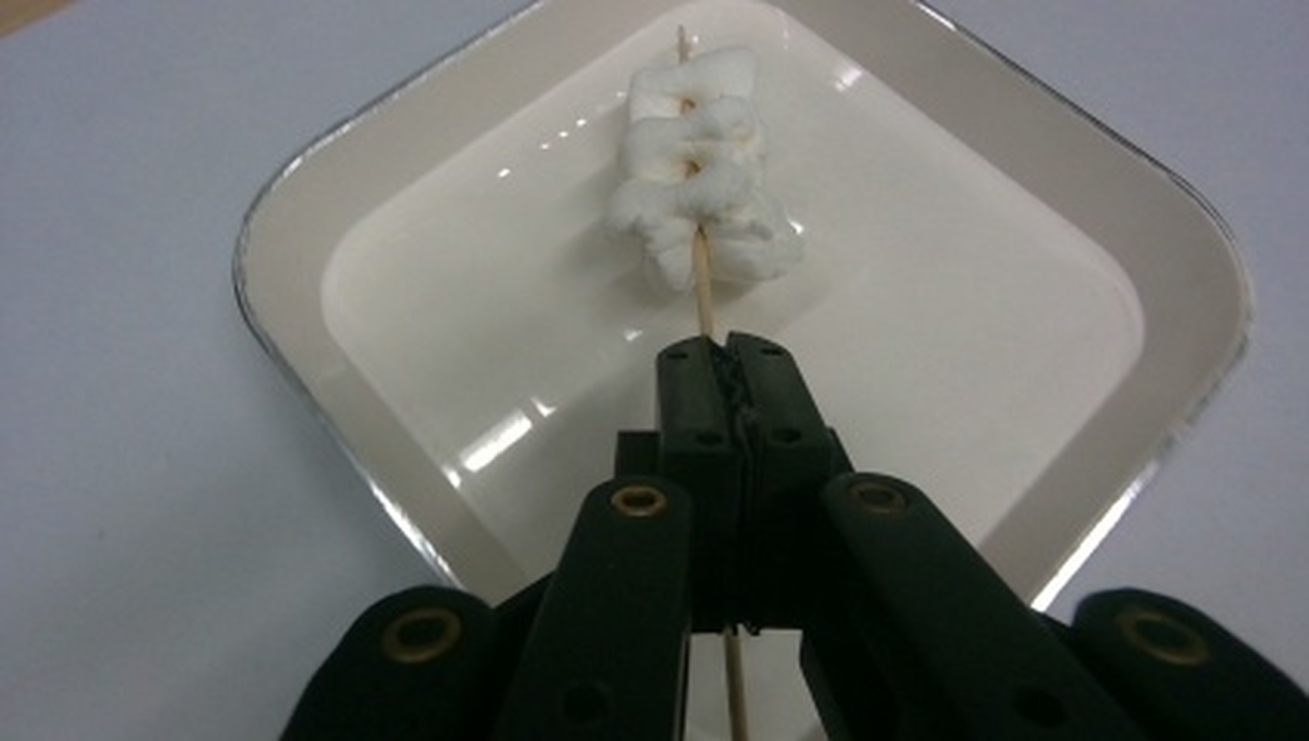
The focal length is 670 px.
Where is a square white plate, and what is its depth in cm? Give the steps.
Position in the image: (279, 310)
Opposite edges: (242, 301), (1248, 301)
Apparent size = 1248 - 242 = 1006 px
Actual size ≈ 18.4 cm
Distance from the camera = focal length · actual size / apparent size = 670 · 18.4 / 1006 = 12.3 cm
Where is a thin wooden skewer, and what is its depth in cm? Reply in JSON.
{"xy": [705, 291], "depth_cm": 13.2}
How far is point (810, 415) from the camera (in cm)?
8.5
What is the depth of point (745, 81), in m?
0.126
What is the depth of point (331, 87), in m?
0.167
